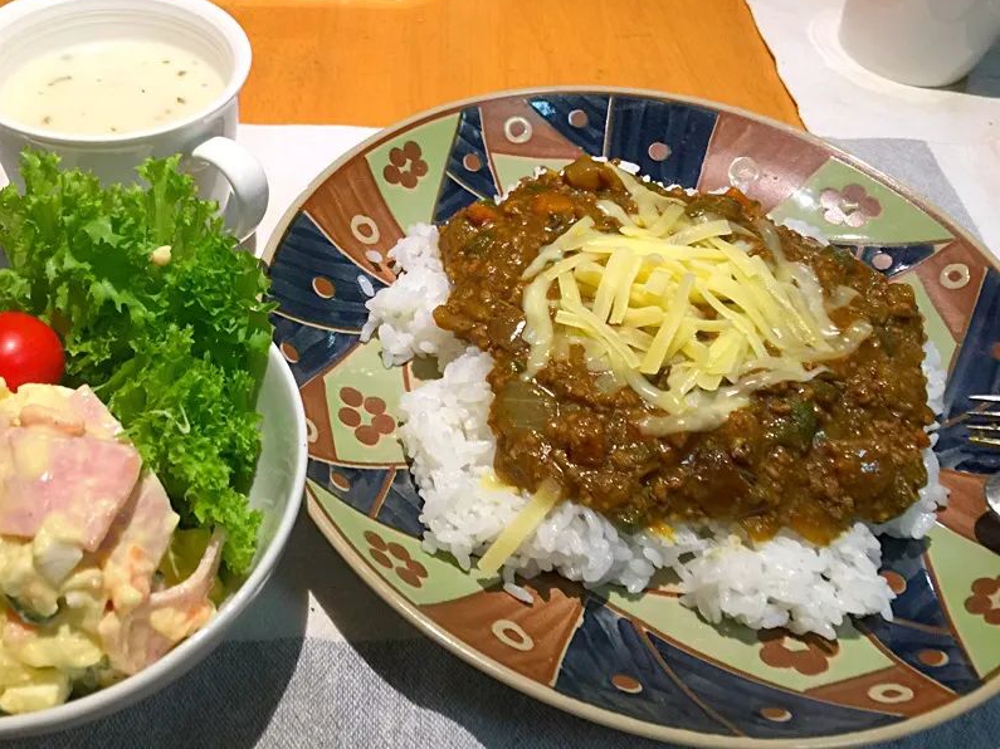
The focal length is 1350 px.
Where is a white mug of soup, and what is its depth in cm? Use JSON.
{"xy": [118, 87], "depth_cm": 48.8}
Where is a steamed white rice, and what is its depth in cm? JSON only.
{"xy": [584, 532], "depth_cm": 42.3}
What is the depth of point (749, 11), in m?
0.708
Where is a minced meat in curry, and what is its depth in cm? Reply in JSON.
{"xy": [725, 464], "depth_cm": 42.6}
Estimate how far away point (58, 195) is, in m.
0.394
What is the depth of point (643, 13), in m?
0.701
